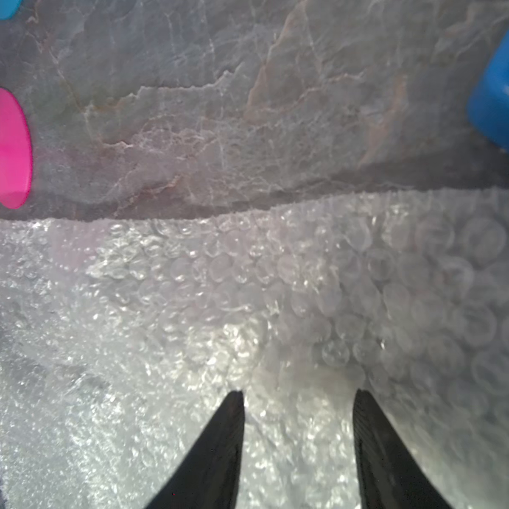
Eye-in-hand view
Question: Shift needed to aim at the bubble wrap located at [507, 310], excluding any forward motion (metres)?
Answer: Right 0.059 meters / up 0.037 meters.

